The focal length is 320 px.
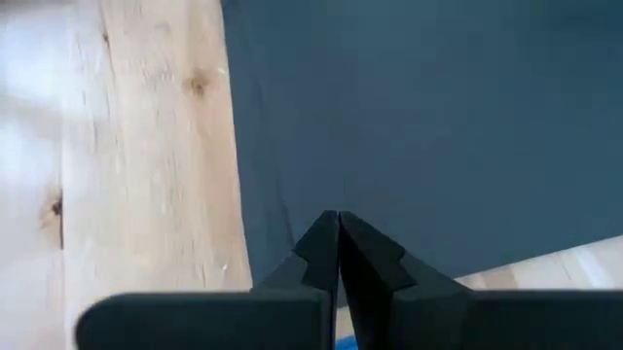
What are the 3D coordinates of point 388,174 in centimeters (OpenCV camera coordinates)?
(4.3, -0.1, 17.3)

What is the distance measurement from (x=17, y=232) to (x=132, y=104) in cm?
10.9

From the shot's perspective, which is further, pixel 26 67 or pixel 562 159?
pixel 26 67

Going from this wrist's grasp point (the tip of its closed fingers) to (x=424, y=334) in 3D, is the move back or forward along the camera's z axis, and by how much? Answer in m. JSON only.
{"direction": "back", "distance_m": 0.062}

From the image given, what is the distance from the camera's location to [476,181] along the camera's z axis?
0.540ft

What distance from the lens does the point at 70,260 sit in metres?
0.19

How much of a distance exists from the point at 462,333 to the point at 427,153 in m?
0.15

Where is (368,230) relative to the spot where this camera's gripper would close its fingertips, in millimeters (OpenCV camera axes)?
(5, -3, -21)

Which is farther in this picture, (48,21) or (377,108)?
(48,21)

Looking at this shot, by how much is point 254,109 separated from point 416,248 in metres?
0.12

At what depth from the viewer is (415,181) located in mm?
170

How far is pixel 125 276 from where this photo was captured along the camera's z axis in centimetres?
18.0

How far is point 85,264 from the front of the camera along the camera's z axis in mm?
187

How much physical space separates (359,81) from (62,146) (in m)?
0.20

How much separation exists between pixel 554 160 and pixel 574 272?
55mm

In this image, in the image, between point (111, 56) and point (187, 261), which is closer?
point (187, 261)

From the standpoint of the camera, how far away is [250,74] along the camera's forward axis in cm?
20.7

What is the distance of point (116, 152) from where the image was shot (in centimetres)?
20.7

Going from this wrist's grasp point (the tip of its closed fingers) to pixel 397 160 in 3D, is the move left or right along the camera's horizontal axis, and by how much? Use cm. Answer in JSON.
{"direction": "right", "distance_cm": 3.7}

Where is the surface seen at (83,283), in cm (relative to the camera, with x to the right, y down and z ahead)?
(-13.3, 6.3, 18.3)

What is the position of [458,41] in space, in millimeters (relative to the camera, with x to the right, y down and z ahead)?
(89, -81, 190)

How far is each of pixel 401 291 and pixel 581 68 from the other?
193mm

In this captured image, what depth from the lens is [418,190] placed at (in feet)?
0.55

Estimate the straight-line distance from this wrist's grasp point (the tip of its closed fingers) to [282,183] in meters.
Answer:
0.08

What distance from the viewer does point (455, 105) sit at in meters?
0.18
